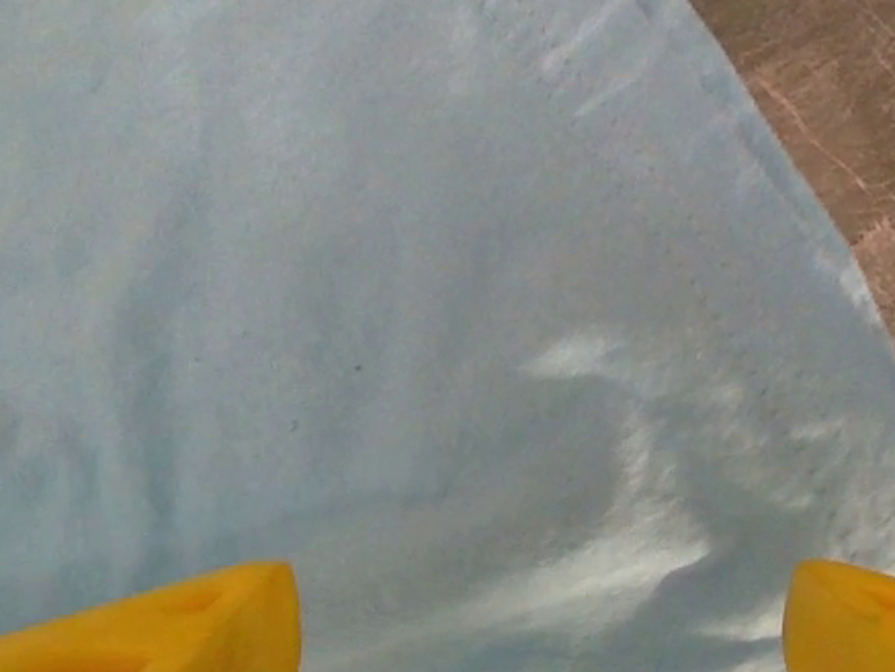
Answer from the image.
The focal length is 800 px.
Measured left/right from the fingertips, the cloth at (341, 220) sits 4 cm left.
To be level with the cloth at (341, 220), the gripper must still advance 7 cm.
